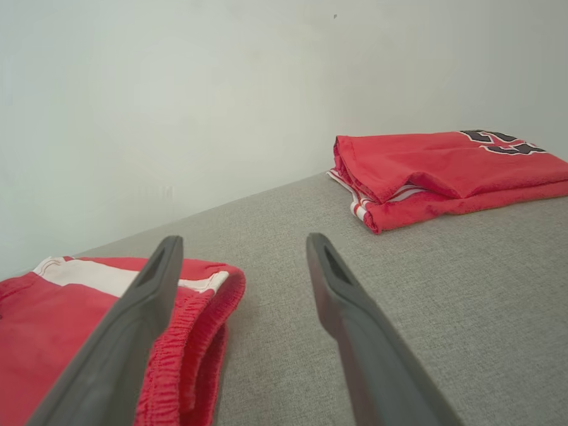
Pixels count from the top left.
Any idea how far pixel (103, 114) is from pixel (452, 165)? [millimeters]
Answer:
546
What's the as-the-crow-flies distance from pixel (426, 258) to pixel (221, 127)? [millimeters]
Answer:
450
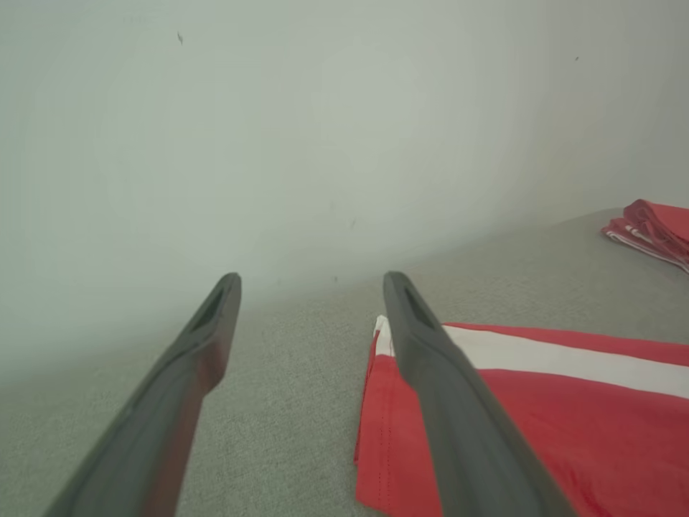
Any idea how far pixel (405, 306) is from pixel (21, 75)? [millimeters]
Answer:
406
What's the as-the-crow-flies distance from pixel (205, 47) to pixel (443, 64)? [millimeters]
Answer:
307
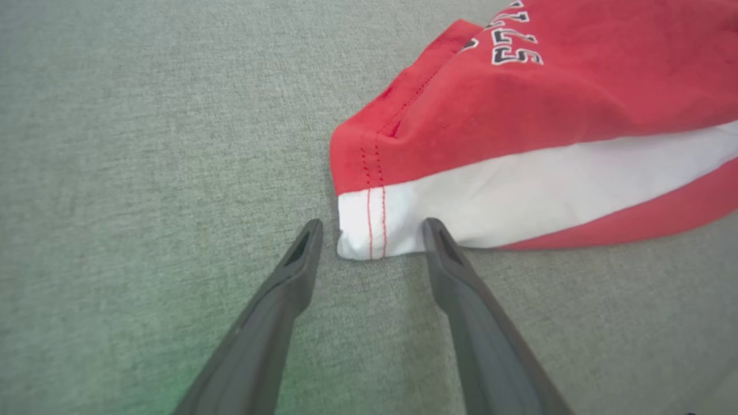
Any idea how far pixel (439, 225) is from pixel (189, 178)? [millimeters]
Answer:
95
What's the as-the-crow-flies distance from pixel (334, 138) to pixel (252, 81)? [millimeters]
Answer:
55
